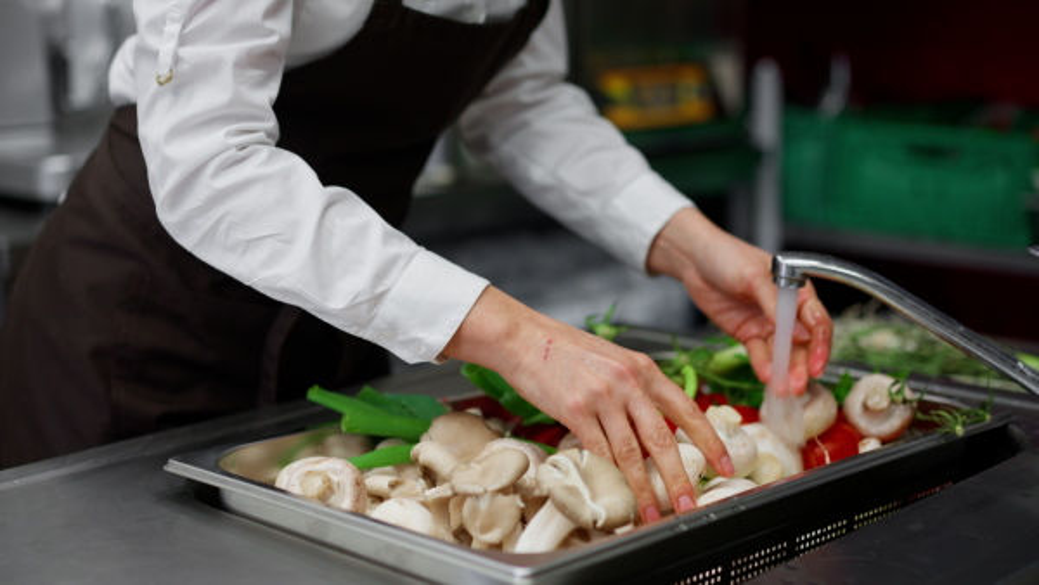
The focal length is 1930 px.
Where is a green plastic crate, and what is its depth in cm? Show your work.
Position in the image: (908, 179)
Edge pixels: (783, 163), (1032, 191)
Span in pixels = sqrt((1032 - 783)**2 + (191 - 163)**2) = 251 px
Actual span ~ 45.9 cm
Distance from the camera = focal length * actual span / span in pixels = 1930 * 45.9 / 251 = 352.9 cm
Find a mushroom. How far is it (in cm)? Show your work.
Position in the image: (577, 499)
Edge pixels: (516, 542), (620, 471)
Span in pixels = sqrt((620 - 516)**2 + (542 - 471)**2) = 126 px
Actual span ~ 9.4 cm
Distance from the camera = focal length * actual span / span in pixels = 1930 * 9.4 / 126 = 144.0 cm
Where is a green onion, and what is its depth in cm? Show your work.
Position in the image: (367, 416)
Edge pixels: (307, 395), (421, 435)
Span in pixels = sqrt((421 - 307)**2 + (435 - 395)**2) = 121 px
Actual span ~ 10.6 cm
Distance from the camera = focal length * actual span / span in pixels = 1930 * 10.6 / 121 = 169.1 cm
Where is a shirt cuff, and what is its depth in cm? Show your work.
Position in the image: (425, 308)
Edge pixels: (388, 348), (461, 269)
Span in pixels = sqrt((461 - 388)**2 + (348 - 269)**2) = 108 px
Actual span ~ 8.8 cm
Distance from the camera = focal length * actual span / span in pixels = 1930 * 8.8 / 108 = 157.3 cm
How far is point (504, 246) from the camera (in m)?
3.327
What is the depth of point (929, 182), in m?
3.486
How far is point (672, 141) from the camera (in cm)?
360.5
